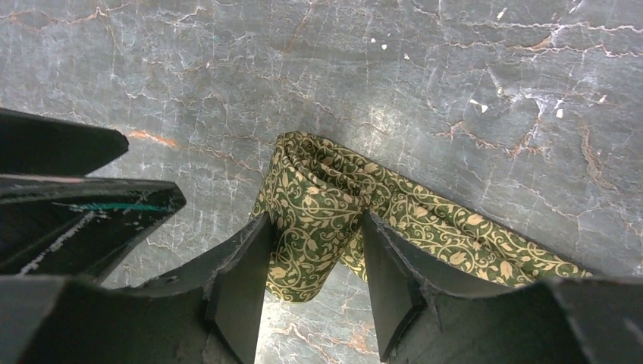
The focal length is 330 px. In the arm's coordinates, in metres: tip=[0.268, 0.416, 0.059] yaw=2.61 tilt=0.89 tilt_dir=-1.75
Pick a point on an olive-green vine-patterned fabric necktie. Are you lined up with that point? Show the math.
Olive-green vine-patterned fabric necktie: pixel (312, 199)
Going straight down, the gripper lands at: (316, 219)
Offset right in the image ≈ 0.004 m
Offset up in the image ≈ 0.011 m
Image right, in the arm's axes = (cos(yaw), sin(yaw)) = (cos(2.61), sin(2.61)) = (-0.862, 0.507)
Image up, in the arm's axes = (-sin(yaw), cos(yaw)) = (-0.507, -0.862)
Move = offset right × image right + offset up × image up = 0.004 × (-0.862, 0.507) + 0.011 × (-0.507, -0.862) = (-0.009, -0.007) m
New position = tip + move = (0.268, 0.416) + (-0.009, -0.007) = (0.259, 0.409) m
Distance to move = √((-0.009)² + (-0.007)²) = 0.011 m
Lined up (within 0.02 m)? 0.011 < 0.02, so yes
